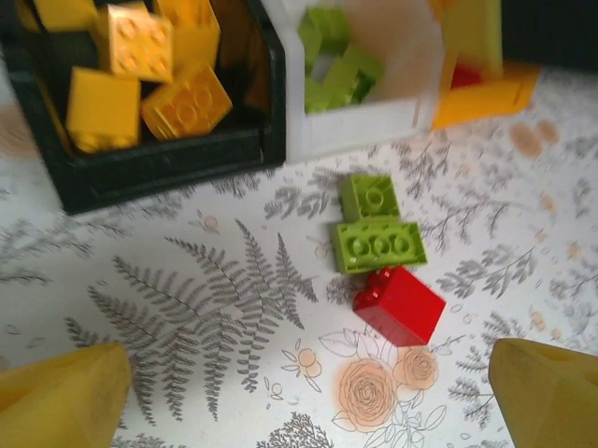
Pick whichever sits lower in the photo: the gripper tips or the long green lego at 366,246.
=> The gripper tips
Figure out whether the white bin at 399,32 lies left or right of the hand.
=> Right
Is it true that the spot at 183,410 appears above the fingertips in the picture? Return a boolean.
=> False
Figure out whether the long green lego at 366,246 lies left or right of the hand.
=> Right
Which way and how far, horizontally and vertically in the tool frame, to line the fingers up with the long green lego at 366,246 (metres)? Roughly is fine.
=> Right by 0.04 metres, down by 0.05 metres
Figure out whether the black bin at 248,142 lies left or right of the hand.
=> Left
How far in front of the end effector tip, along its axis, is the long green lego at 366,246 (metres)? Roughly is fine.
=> ~0.14 metres
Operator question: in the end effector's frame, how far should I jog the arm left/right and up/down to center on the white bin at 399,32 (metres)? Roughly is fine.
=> Right by 0.07 metres, up by 0.08 metres
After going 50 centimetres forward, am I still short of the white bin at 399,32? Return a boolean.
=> False
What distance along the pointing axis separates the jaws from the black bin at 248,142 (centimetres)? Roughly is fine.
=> ~13 centimetres
